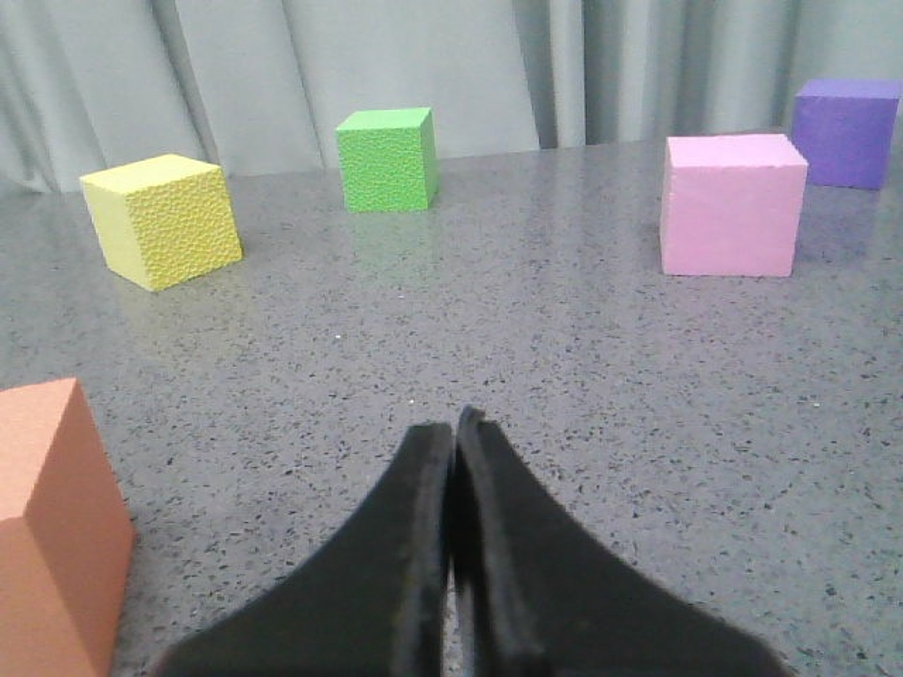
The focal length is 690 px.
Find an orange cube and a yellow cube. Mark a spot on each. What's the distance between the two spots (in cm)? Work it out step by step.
Orange cube: at (51, 522), depth ~ 16.6 cm
Yellow cube: at (161, 220), depth ~ 39.5 cm
Offset across the image ~ 12.2 cm
Depth offset = 39.5 - 16.6 = 22.9 cm
Total distance = sqrt(offset across the image**2 + depth offset**2) = sqrt(12.2**2 + 22.9**2) = 25.9 cm
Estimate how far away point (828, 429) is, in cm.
25.0
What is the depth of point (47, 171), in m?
0.617
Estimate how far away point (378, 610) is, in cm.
6.4
